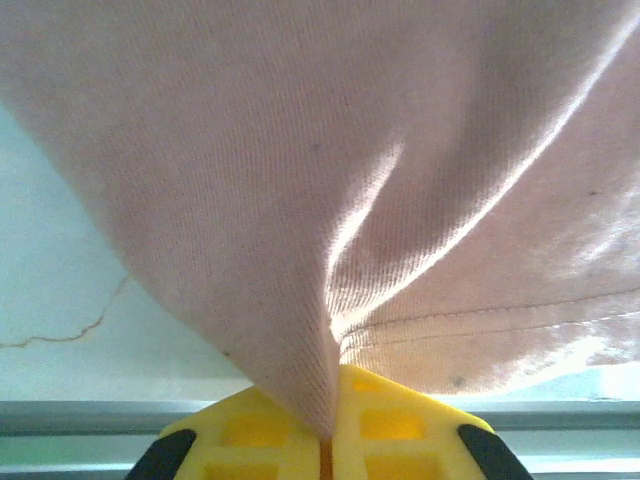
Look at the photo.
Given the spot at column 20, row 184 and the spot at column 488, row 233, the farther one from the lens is the spot at column 488, row 233.
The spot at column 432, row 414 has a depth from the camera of 2.7 in.
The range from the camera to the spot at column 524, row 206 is 3.3 in.
